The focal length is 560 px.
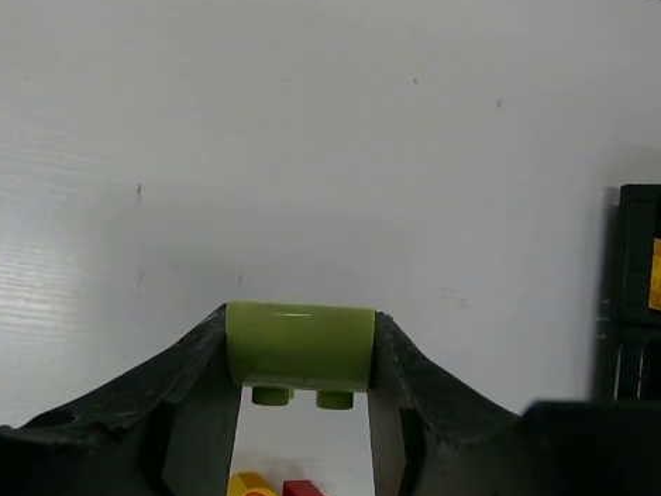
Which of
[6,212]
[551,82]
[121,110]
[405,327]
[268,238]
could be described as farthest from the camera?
[551,82]

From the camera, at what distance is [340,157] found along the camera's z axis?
1.336 ft

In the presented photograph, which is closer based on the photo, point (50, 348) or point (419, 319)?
point (50, 348)

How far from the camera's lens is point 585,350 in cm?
49.1

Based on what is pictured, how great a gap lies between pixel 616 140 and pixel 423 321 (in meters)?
0.265

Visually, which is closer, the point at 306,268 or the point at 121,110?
the point at 121,110

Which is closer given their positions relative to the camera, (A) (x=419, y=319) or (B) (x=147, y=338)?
(B) (x=147, y=338)

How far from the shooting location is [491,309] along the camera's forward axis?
17.83 inches

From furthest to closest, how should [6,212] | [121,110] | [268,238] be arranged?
1. [268,238]
2. [121,110]
3. [6,212]

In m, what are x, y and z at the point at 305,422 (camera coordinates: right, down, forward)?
(-0.018, 0.123, 0.389)

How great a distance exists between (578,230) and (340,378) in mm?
424

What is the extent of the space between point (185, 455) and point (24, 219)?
0.290m

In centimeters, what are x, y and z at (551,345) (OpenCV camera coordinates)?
(19.1, 8.5, 47.6)

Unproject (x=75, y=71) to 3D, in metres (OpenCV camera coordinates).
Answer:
(-0.158, -0.109, 0.341)

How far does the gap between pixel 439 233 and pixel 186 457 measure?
366 millimetres

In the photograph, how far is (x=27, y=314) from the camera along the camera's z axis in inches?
12.79

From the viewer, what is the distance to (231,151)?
0.376 metres

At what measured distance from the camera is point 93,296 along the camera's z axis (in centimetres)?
33.9

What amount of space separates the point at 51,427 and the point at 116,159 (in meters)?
0.308

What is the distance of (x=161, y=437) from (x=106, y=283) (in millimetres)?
290

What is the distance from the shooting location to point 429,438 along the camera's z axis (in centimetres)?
6.2

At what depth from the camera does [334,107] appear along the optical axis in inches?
16.02

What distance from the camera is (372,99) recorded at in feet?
1.375
